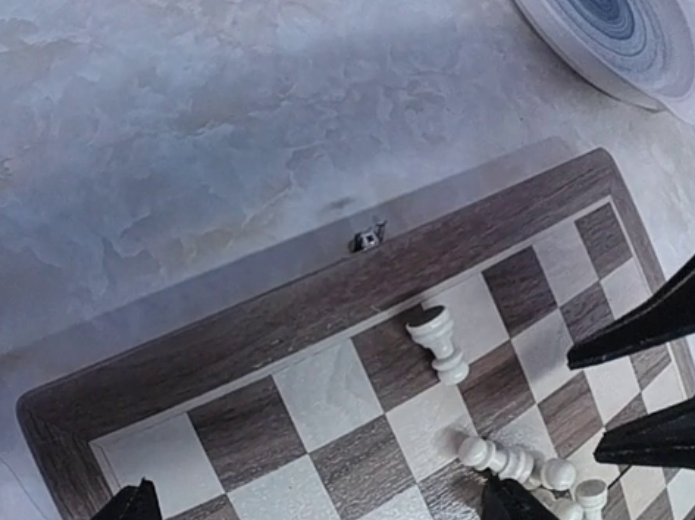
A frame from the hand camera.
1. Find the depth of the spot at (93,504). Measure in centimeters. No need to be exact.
14 cm, roughly.
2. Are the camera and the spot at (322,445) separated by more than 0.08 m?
Yes.
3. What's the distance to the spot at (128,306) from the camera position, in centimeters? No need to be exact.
Estimated at 18 cm.
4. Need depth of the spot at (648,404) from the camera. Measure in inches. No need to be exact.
It's 9 in away.
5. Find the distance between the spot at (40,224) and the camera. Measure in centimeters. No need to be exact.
The depth is 17 cm.
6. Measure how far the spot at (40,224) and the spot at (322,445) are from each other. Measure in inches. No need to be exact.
It comes to 5 in.
